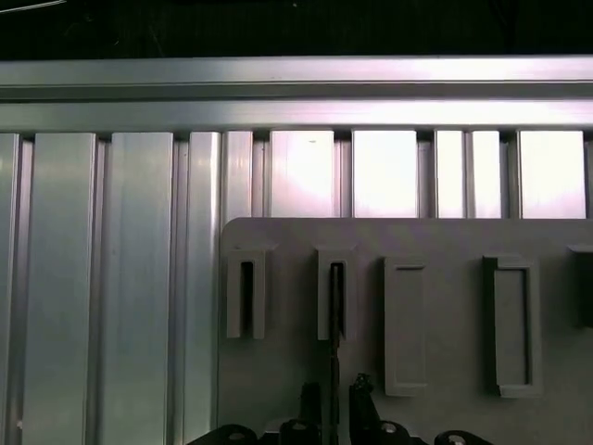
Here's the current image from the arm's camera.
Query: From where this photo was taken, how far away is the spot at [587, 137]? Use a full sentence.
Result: The spot at [587, 137] is at a depth of 175 millimetres.
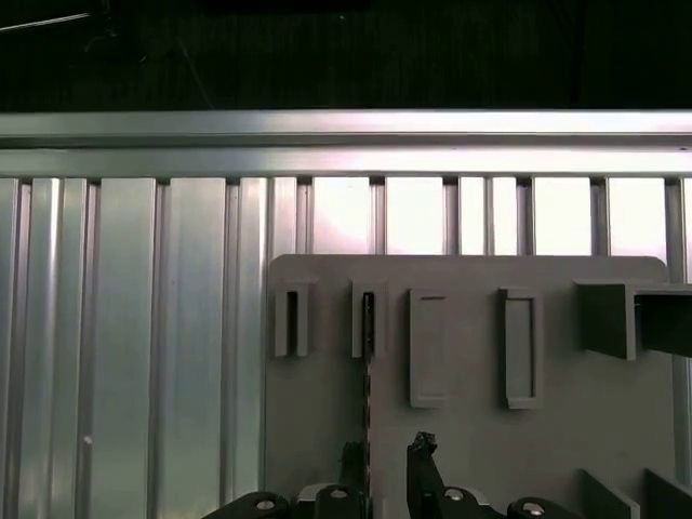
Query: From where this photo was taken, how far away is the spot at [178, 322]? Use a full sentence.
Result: The spot at [178, 322] is at a depth of 229 millimetres.
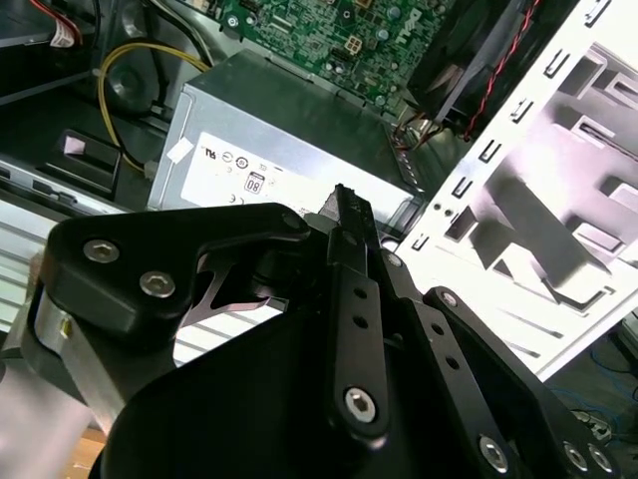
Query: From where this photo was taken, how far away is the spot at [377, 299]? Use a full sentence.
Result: The spot at [377, 299] is at a depth of 97 millimetres.
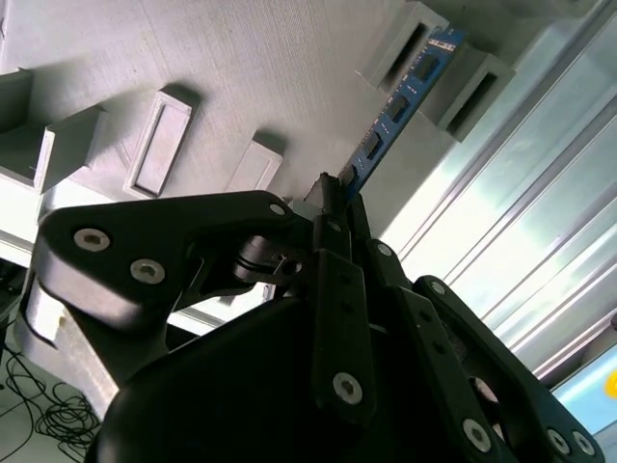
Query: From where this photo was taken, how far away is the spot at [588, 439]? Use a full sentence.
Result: The spot at [588, 439] is at a depth of 87 millimetres.
